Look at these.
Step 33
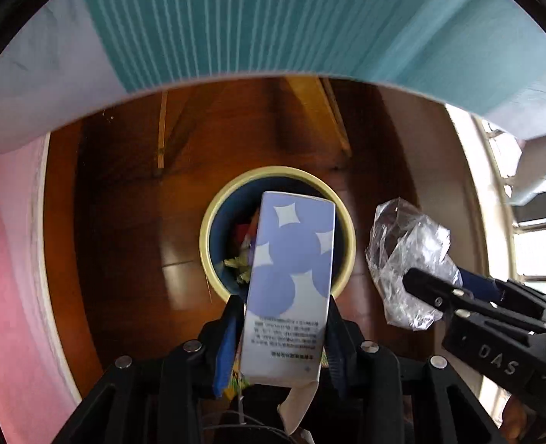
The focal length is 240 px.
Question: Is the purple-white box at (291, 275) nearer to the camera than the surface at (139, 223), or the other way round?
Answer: purple-white box at (291, 275)

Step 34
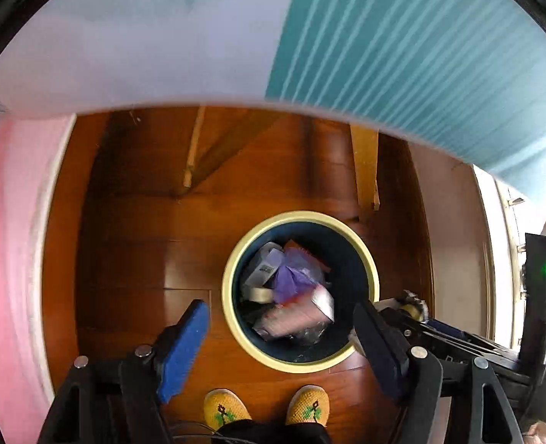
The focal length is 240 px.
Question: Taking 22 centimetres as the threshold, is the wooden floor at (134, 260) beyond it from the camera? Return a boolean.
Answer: true

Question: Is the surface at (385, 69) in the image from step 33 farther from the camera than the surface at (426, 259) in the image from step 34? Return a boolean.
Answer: false

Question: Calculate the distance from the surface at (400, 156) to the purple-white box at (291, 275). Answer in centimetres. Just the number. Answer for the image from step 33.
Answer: 69.4

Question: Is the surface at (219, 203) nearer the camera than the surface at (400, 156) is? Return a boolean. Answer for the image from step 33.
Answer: true

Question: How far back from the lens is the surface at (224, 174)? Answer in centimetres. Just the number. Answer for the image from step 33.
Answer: 60.7

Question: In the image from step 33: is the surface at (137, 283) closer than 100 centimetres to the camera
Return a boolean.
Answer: true

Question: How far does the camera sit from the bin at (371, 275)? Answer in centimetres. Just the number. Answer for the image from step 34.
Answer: 34.2

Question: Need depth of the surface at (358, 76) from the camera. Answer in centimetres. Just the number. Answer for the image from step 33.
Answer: 9.8

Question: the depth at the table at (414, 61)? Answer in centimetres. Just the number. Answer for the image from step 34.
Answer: 4.3

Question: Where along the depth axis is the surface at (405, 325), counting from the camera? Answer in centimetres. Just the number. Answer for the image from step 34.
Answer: 13.0

